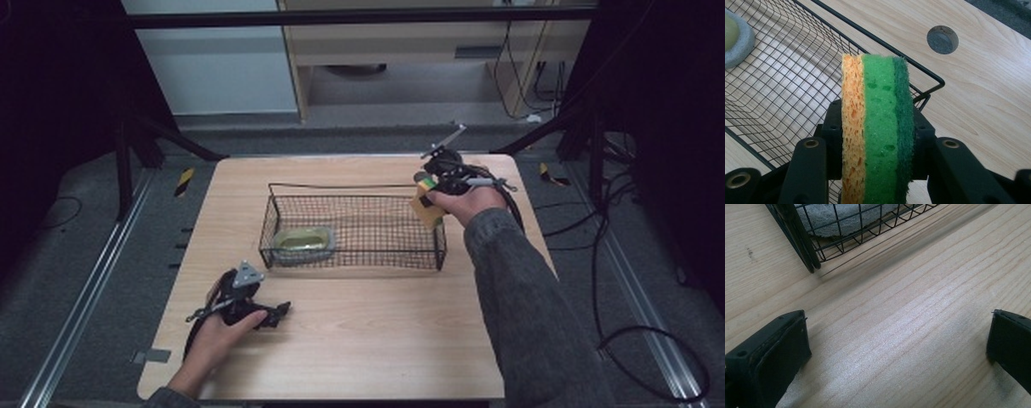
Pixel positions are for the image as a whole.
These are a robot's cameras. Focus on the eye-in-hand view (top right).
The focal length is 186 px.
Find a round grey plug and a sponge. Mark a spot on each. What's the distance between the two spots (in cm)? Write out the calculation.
Round grey plug: at (942, 39), depth ≈ 29.9 cm
Sponge: at (879, 98), depth ≈ 7.3 cm
Difference across the image ≈ 16.6 cm
Depth difference = 29.9 − 7.3 = 22.6 cm
Straight-line distance = √(difference across the image² + depth difference²) = √(16.6² + 22.6²) = 28.0 cm
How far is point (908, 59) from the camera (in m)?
0.14
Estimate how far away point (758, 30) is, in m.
0.28
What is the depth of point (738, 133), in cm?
24.4
